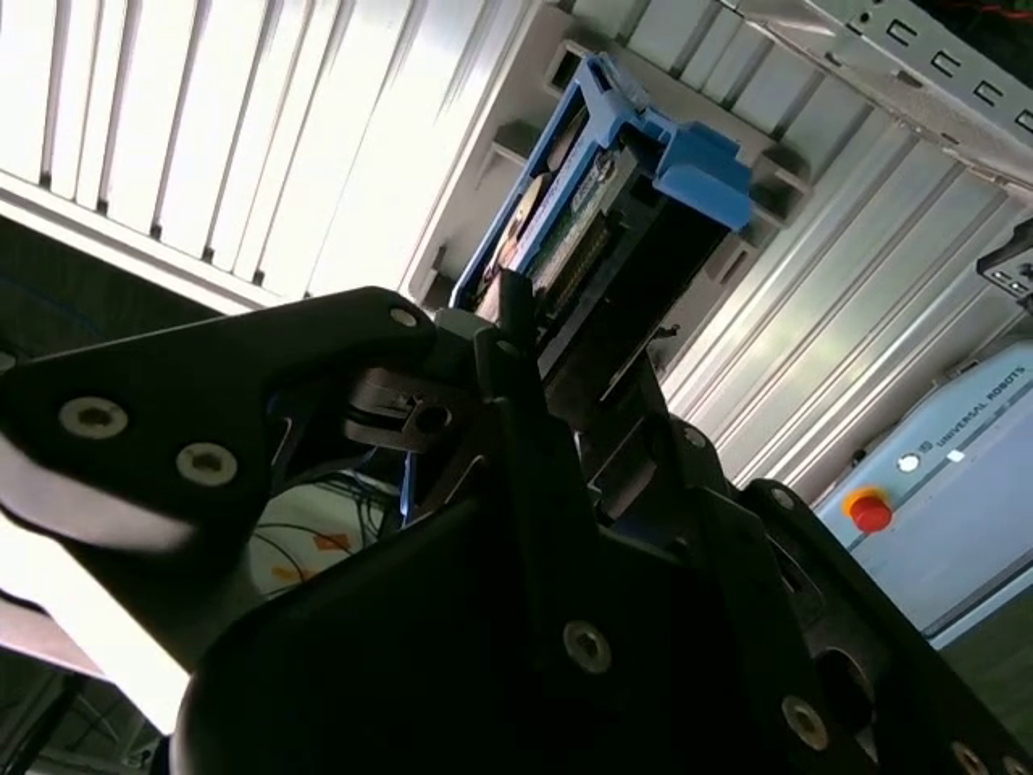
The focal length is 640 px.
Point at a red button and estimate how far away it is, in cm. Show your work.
Position in the image: (869, 512)
Edges: (849, 514), (891, 514)
Span in pixels = 891 - 849 = 42 px
Real span ≈ 3.2 cm
Distance = focal length · real span / span in pixels = 640 · 3.2 / 42 = 48.8 cm
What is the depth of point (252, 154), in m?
0.437
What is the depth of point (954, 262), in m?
0.453
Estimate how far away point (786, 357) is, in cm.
50.0
